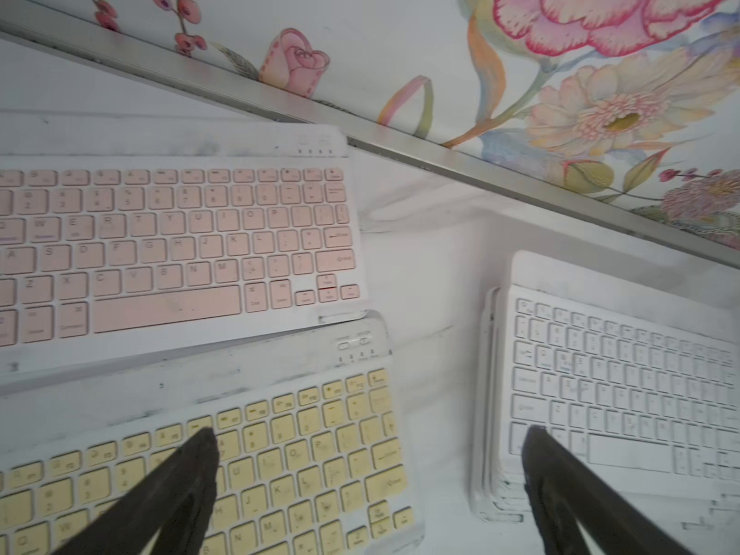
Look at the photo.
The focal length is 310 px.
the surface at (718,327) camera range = 27.1 centimeters.
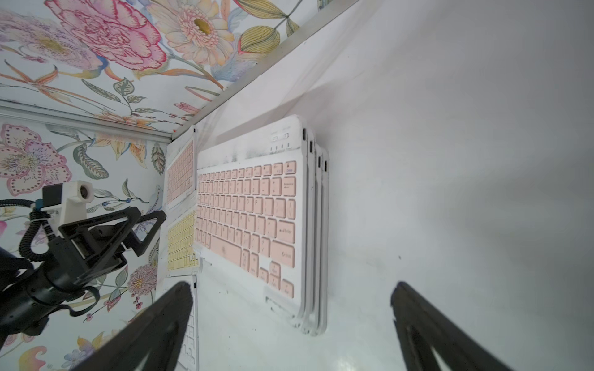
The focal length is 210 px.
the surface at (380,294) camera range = 13.9 centimeters.
